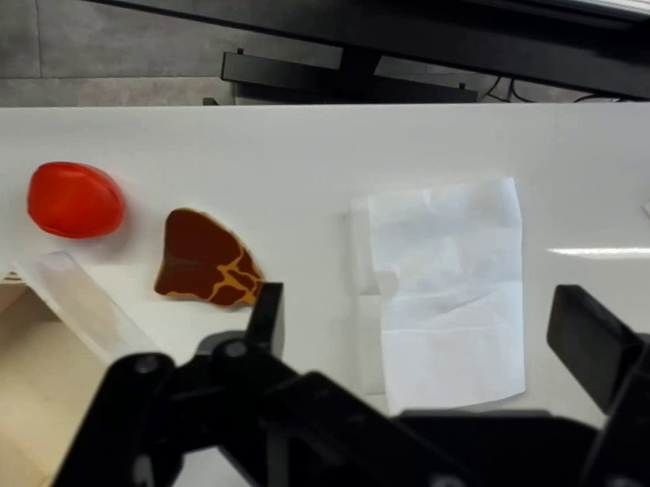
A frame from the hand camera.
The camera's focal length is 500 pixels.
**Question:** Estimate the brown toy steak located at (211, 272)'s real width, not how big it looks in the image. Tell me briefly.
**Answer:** 2.6 in, roughly.

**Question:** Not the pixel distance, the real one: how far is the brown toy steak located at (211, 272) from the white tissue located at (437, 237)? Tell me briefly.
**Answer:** Roughly 6.6 in in a straight line.

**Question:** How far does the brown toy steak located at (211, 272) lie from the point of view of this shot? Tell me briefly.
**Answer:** Looks like 14.0 in.

